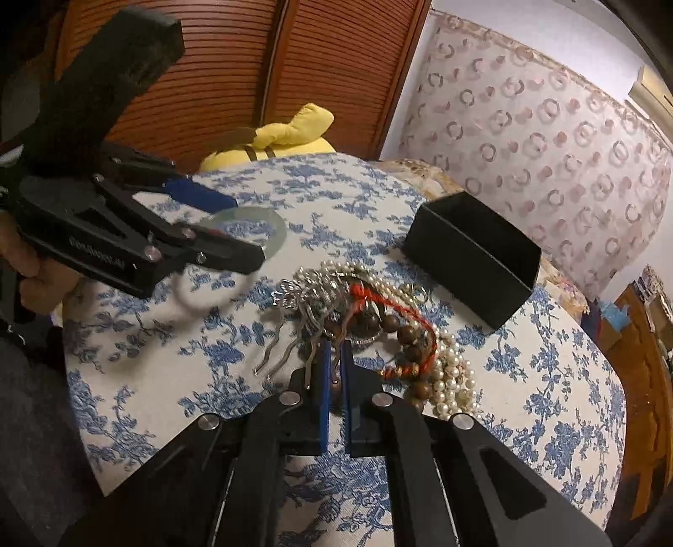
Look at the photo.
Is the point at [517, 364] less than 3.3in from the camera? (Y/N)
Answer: N
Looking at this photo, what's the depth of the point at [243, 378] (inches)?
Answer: 5.5in
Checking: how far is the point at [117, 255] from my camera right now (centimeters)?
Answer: 6.6cm
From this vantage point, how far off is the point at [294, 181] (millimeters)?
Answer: 322mm
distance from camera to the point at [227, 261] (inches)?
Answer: 4.6in
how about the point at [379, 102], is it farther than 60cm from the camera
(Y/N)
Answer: Y
